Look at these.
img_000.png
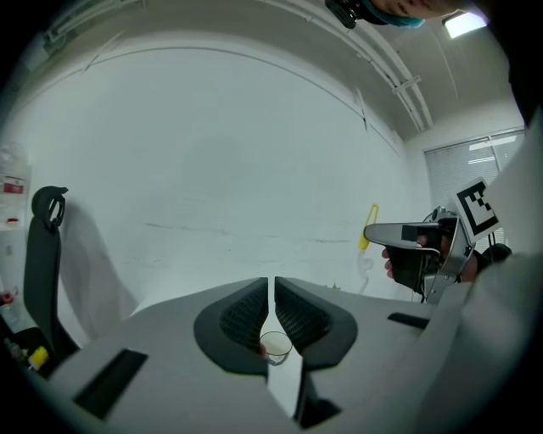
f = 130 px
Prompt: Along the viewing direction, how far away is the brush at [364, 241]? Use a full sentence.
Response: Relative to the camera, the brush at [364, 241] sits at a depth of 6.9 inches.

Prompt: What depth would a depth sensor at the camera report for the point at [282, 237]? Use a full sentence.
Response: From the viewpoint of this photo, the point at [282, 237] is 22.1 inches away.

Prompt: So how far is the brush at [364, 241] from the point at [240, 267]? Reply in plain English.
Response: Straight-line distance, the brush at [364, 241] to the point at [240, 267]: 17.9 inches.

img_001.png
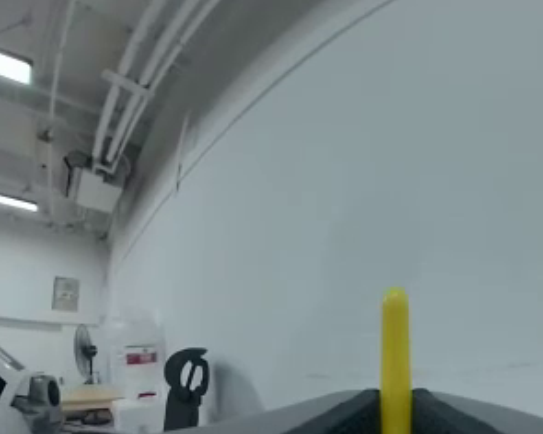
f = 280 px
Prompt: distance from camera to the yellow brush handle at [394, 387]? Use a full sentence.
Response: The photo places the yellow brush handle at [394, 387] at a depth of 3.3 inches.

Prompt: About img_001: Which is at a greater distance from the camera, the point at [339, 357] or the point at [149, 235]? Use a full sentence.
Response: Between the point at [339, 357] and the point at [149, 235], the object deeper in the scene is the point at [149, 235].

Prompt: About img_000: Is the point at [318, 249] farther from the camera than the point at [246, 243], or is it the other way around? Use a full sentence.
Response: Given the point at [318, 249] and the point at [246, 243], the farther one from the lens is the point at [318, 249].

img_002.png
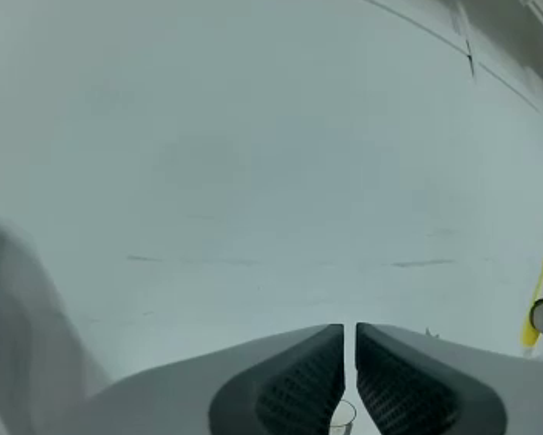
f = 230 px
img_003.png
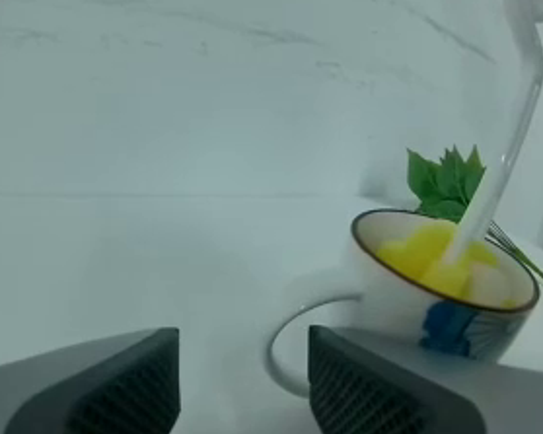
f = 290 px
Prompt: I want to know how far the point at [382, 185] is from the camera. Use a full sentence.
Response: From where the picture was taken, the point at [382, 185] is about 19.7 inches away.

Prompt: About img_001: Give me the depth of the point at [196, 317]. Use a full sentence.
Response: The point at [196, 317] lies at roughly 52.0 inches from the camera.

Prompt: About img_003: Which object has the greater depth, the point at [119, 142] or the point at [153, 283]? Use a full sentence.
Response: Between the point at [119, 142] and the point at [153, 283], the more distant from the lens is the point at [119, 142].

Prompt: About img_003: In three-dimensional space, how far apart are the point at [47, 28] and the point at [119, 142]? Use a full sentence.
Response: The estimated distance from the point at [119, 142] to the point at [47, 28] is 5.7 inches.

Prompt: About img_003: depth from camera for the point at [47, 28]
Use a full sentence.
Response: The distance between the lens and the point at [47, 28] is 8.3 inches.

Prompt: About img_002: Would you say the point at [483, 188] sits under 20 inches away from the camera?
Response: Nope.

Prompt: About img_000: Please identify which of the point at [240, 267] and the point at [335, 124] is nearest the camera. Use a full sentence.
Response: Between the point at [240, 267] and the point at [335, 124], the one closer to the camera is the point at [240, 267].

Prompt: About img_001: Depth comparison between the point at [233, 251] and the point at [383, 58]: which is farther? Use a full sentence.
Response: In terms of distance to the camera, between the point at [233, 251] and the point at [383, 58] the larger belongs to the point at [233, 251].

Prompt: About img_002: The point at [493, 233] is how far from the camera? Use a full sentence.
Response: The camera sees the point at [493, 233] at a depth of 28.9 inches.

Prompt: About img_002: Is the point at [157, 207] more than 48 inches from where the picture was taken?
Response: Nope.

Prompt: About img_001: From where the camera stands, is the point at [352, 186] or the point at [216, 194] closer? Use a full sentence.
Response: From the camera's viewpoint, the closer of the point at [352, 186] and the point at [216, 194] is the point at [352, 186].

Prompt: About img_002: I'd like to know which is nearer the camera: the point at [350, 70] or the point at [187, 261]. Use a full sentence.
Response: Between the point at [350, 70] and the point at [187, 261], the lens is nearest to the point at [187, 261].

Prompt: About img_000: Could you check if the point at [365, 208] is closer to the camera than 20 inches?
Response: Nope.

